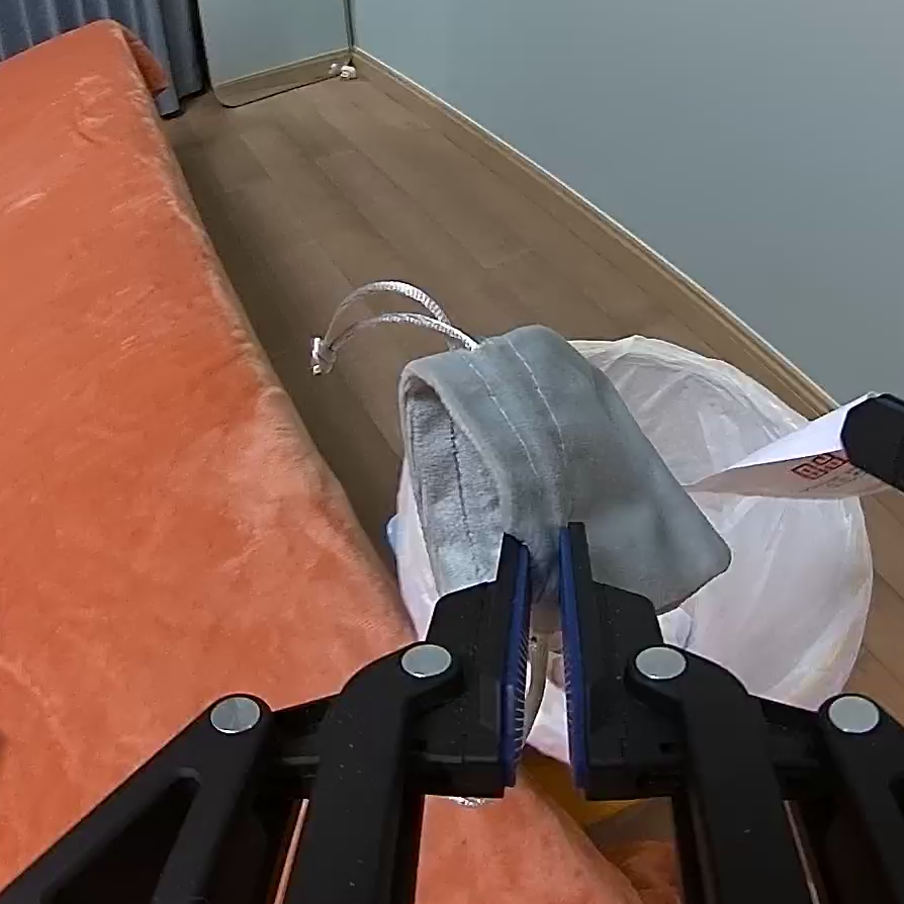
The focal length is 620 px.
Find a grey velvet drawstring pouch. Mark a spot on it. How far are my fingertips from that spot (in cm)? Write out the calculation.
Where the fingertips would meet: pixel (544, 541), depth ≈ 13.1 cm
Grey velvet drawstring pouch: pixel (522, 439), depth ≈ 12.3 cm
Ahead = object depth - fingertip depth = 12.3 - 13.1 = -0.8 cm
Right of the fingertips ≈ -0.4 cm
Down from the fingertips ≈ -2.3 cm
Distance = √(ahead² + right² + down²) = √((-0.8)² + (-0.4)² + (-2.3)²) = 2.5 cm
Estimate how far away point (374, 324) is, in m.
1.03
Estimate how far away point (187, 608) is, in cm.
27.0
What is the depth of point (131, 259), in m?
0.44
